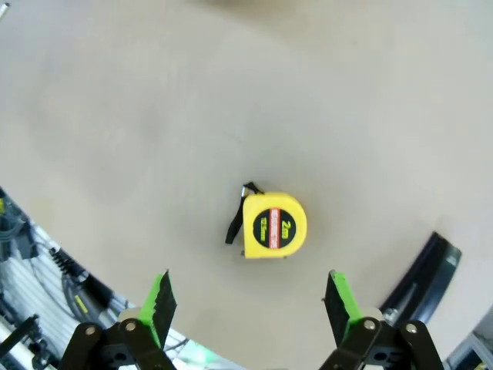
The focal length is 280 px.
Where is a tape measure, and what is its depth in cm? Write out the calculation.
Pixel: (273, 217)
Opposite edges: (235, 215), (304, 238)
Size in the image = sqrt((304 - 235)^2 + (238 - 215)^2) = 73 px
Physical size ≈ 6.8 cm
Distance from the camera = focal length * physical size / size in the image = 280 * 6.8 / 73 = 26.1 cm
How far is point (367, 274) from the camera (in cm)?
26.9
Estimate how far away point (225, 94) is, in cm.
25.0
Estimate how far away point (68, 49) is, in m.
0.256
